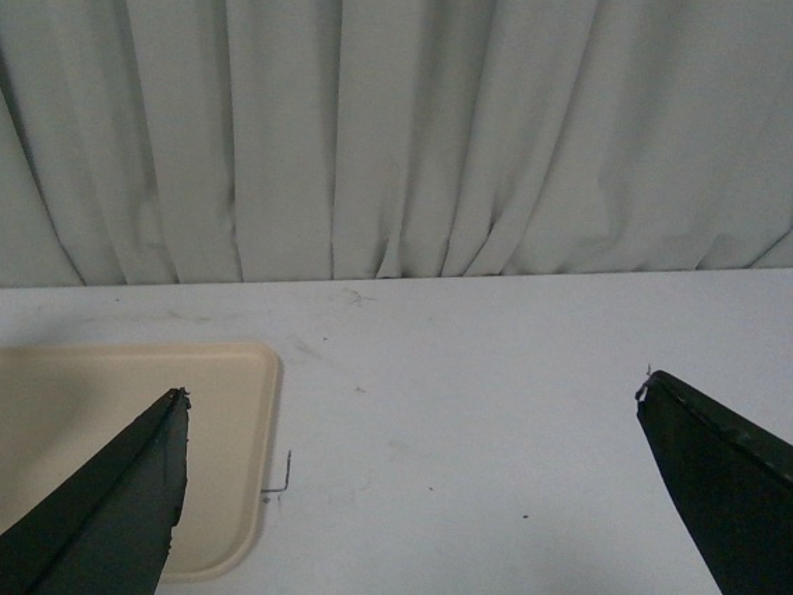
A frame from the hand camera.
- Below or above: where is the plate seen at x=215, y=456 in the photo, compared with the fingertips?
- below
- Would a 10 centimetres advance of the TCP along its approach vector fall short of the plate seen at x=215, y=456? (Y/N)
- Y
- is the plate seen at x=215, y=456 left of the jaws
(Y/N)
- Y
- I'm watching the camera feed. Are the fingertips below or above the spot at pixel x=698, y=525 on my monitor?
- above
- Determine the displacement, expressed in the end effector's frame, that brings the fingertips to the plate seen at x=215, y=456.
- 10.8 centimetres to the left, 25.9 centimetres down, 21.1 centimetres forward
